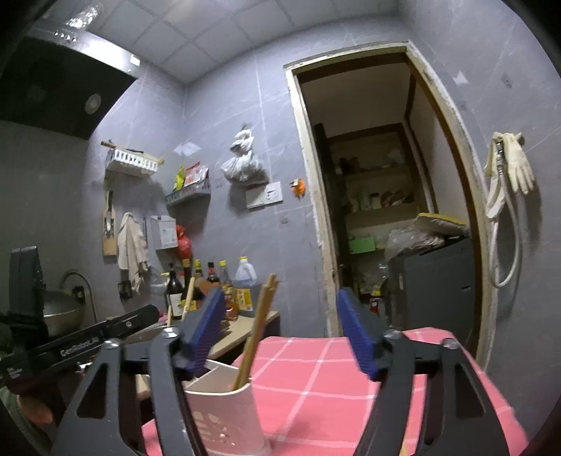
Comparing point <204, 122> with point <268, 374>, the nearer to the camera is point <268, 374>.
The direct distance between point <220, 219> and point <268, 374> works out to 31.9 inches.
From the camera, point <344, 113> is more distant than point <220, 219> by 32.8 inches.
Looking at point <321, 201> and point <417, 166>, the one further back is point <417, 166>.
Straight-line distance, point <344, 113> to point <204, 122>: 56.8 inches.
